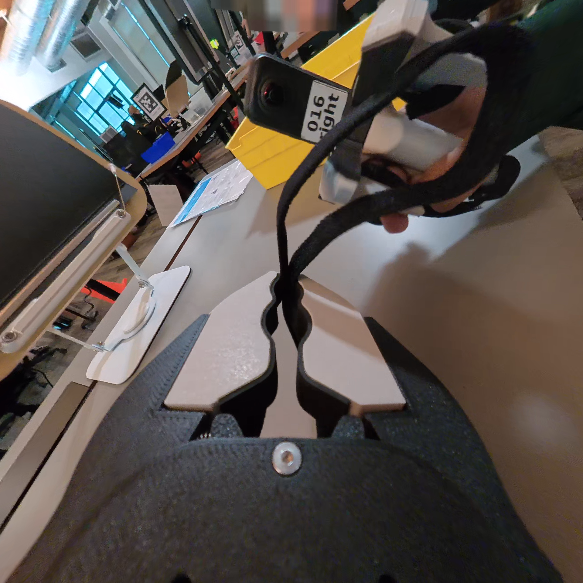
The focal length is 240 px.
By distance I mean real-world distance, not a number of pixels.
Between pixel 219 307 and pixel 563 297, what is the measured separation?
20.3cm

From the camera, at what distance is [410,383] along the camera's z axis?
0.226ft

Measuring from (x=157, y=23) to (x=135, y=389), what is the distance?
4.359 ft

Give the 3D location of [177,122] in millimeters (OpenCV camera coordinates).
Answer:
(-1251, -1856, 2691)

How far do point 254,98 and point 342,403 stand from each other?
0.222m

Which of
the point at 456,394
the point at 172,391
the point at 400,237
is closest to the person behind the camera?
the point at 172,391

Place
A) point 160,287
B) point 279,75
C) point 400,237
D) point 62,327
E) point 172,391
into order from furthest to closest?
point 62,327 → point 160,287 → point 400,237 → point 279,75 → point 172,391

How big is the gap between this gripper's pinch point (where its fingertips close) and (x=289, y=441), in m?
0.101

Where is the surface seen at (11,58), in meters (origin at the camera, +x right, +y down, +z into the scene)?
(-4.979, -4.137, 4.348)

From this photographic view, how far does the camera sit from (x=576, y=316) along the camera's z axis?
142mm

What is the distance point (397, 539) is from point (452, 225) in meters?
0.243

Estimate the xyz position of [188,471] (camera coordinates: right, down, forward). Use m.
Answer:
(-0.020, 0.035, 0.048)

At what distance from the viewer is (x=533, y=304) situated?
0.156m

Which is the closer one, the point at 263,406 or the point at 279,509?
the point at 279,509

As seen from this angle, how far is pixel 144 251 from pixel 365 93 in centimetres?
392.7

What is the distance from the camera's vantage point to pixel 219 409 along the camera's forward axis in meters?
0.063

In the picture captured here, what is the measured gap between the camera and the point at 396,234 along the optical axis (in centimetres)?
24.9

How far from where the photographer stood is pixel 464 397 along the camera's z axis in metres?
0.148

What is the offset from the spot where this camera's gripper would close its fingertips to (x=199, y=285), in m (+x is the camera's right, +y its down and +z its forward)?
(-0.152, 0.000, 0.265)

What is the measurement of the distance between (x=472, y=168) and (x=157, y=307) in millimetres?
472

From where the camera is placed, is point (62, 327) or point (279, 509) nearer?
point (279, 509)

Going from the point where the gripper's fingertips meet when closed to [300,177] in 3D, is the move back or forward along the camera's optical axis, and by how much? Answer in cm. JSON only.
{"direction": "back", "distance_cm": 4.6}

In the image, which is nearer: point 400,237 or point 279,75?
point 279,75

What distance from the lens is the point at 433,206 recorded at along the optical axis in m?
0.176

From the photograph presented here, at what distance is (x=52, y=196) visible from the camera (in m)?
0.314

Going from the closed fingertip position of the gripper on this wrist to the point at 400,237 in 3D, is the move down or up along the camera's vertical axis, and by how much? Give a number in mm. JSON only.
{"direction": "up", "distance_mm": 44}

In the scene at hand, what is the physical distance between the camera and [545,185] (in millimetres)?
195
